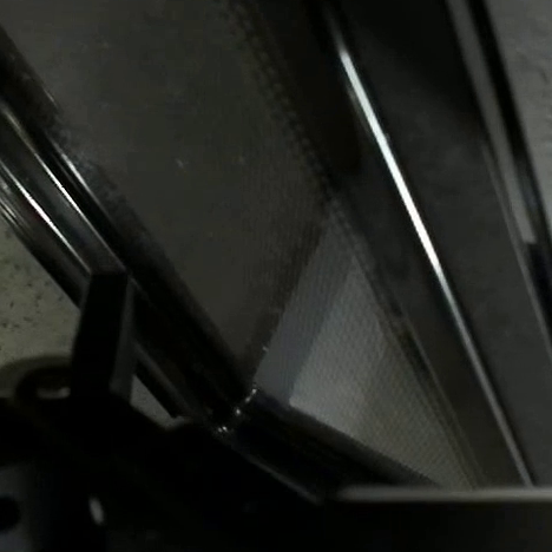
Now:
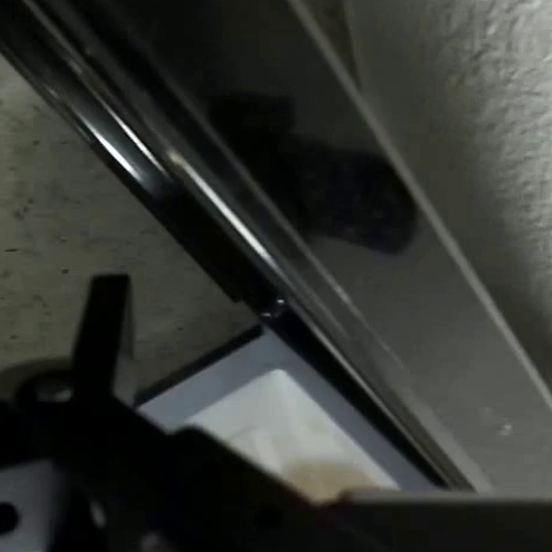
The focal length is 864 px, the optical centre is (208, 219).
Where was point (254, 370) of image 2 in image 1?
hidden
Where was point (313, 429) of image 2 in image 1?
hidden
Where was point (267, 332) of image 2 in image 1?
hidden
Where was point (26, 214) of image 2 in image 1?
out of view
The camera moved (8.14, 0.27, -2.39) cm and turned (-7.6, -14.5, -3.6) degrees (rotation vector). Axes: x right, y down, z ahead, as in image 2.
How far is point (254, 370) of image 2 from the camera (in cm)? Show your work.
Match in image 1: hidden, so can't triangulate
Depth by eye ≈ 48.5 cm
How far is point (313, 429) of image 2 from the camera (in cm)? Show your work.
Match in image 1: hidden, so can't triangulate
Depth by eye ≈ 49.7 cm
